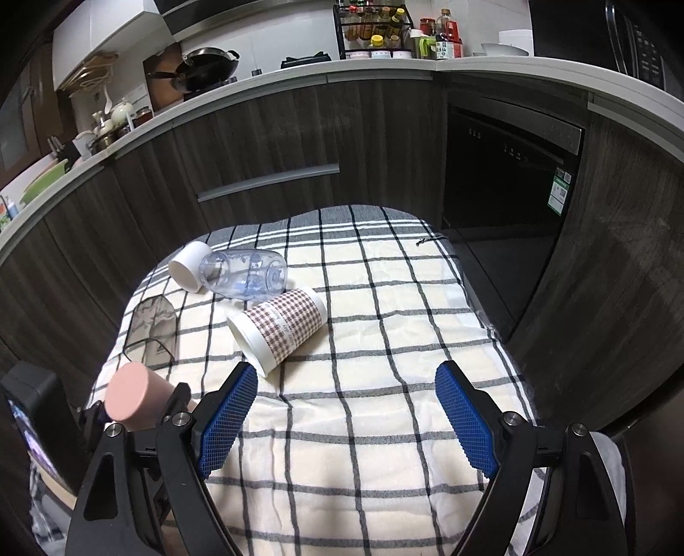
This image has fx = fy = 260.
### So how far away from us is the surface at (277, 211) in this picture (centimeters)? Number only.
101.0

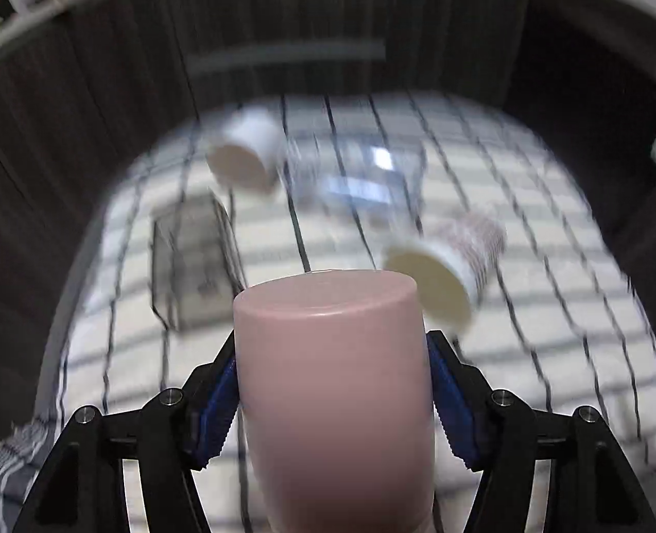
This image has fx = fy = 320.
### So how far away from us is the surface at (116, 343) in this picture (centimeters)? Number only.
22.2

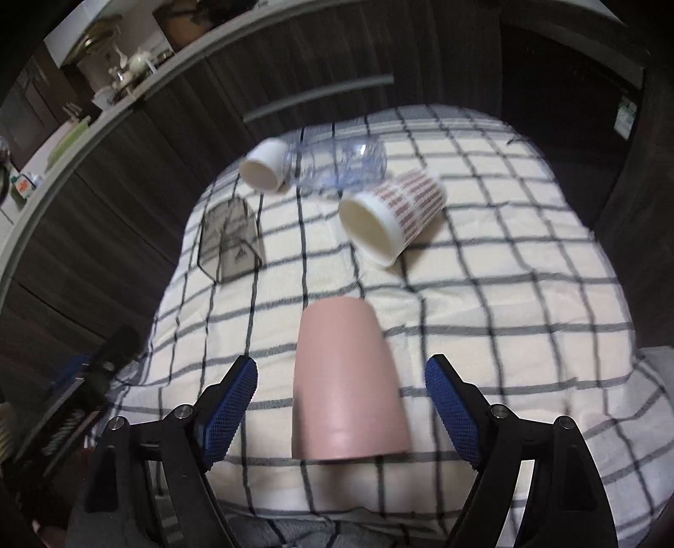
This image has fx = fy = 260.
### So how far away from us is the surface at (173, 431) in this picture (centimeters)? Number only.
6.2

